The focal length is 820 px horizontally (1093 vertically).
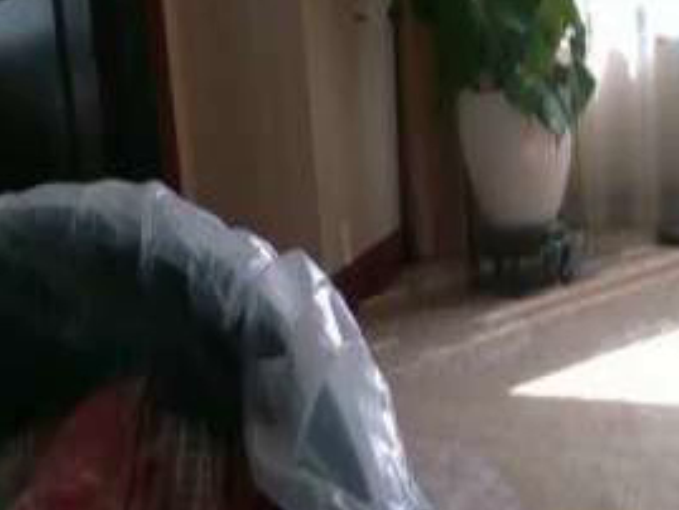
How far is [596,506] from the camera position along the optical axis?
125.3cm

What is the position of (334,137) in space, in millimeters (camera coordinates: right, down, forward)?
(-17, -249, 2342)

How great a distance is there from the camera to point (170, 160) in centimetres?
229.1

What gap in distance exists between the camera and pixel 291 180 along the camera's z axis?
226.1 centimetres

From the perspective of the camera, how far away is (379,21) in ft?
8.58

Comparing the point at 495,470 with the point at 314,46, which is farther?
the point at 314,46

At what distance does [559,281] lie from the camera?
7.701 ft

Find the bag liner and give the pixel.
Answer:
(314, 359)

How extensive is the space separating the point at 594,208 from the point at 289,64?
1.21 meters

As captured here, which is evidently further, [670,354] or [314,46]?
[314,46]

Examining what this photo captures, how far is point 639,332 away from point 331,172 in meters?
0.88

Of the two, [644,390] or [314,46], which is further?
[314,46]

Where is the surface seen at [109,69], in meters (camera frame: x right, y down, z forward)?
(-0.633, -0.382, 2.253)

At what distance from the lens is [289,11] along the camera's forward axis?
218.8 centimetres

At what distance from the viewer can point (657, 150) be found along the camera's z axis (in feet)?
8.96

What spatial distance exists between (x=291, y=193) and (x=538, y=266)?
70.3cm

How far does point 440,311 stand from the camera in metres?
2.25

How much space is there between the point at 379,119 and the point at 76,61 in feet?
3.04
